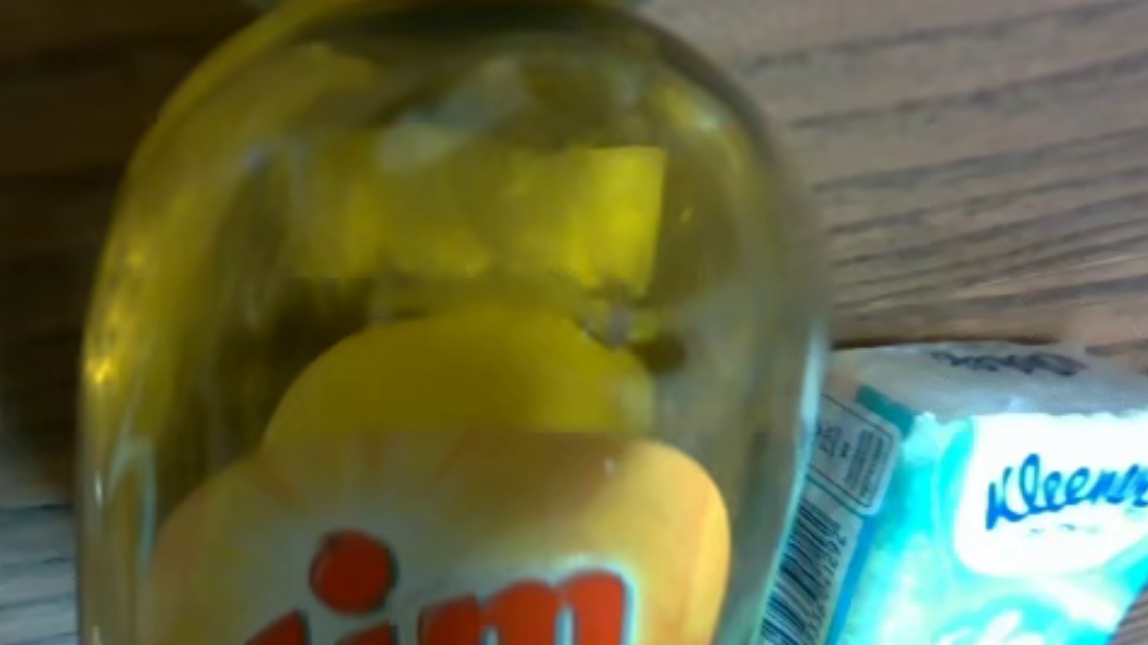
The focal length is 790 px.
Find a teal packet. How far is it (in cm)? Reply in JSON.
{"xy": [1006, 455], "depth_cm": 9.5}
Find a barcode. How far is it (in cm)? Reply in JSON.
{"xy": [801, 597], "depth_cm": 11.3}
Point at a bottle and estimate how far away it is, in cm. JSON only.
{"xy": [453, 332], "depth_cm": 6.3}
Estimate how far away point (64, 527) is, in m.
0.09
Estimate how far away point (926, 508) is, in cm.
9.6
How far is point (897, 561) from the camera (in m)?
0.10
